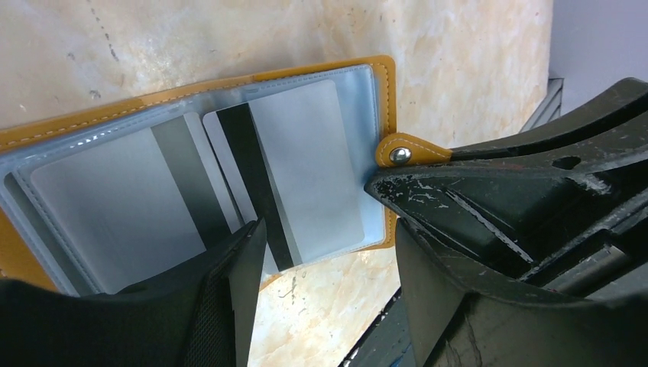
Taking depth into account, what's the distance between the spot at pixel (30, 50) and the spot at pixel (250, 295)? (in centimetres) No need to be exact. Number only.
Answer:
10
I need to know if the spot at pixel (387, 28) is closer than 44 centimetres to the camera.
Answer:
Yep.
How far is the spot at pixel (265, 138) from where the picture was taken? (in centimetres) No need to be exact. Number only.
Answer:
13
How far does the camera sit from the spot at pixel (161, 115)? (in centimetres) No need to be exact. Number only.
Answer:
11
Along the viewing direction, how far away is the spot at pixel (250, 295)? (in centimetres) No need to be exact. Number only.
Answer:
12
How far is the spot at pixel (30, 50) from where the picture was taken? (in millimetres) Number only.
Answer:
94
